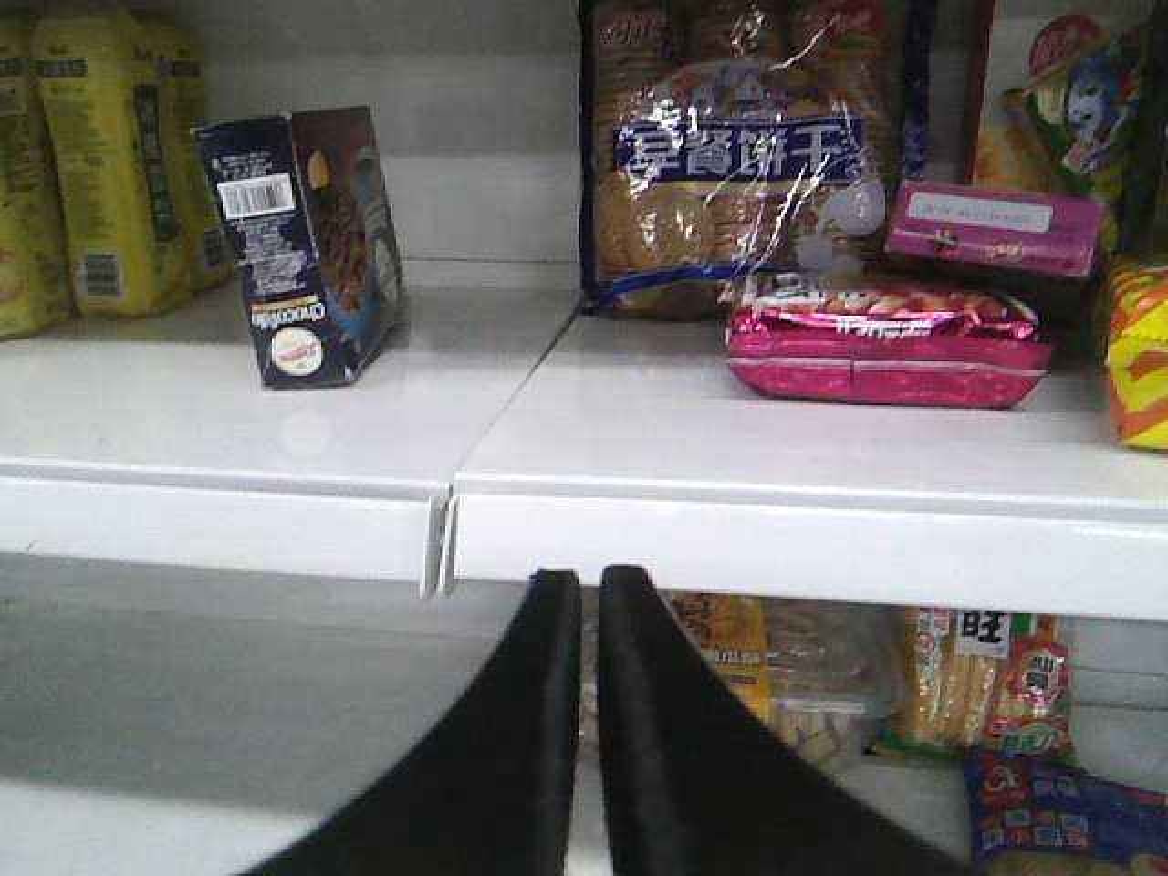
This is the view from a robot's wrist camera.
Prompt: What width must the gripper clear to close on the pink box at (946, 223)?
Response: approx. 3.3 centimeters

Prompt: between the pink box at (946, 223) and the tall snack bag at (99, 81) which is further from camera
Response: the tall snack bag

